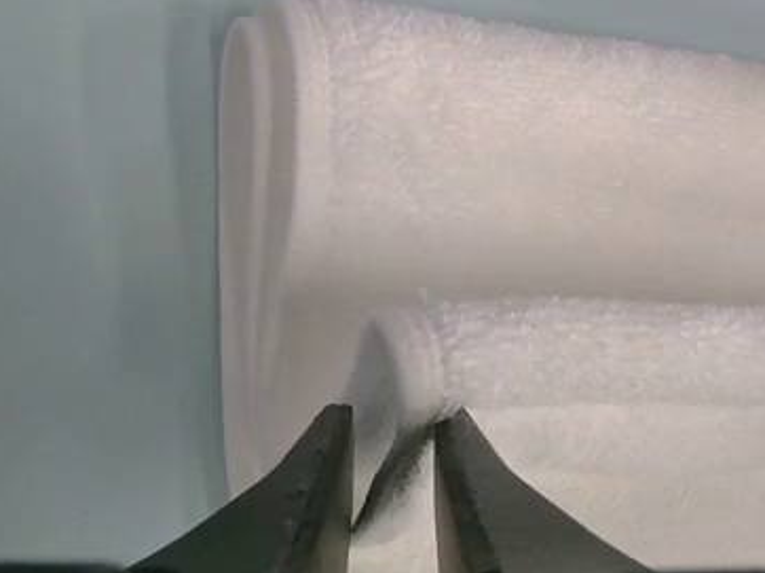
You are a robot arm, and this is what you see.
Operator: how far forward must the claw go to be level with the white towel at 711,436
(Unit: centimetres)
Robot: 2.5cm
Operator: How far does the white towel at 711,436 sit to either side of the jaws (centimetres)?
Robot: 7.7cm to the right
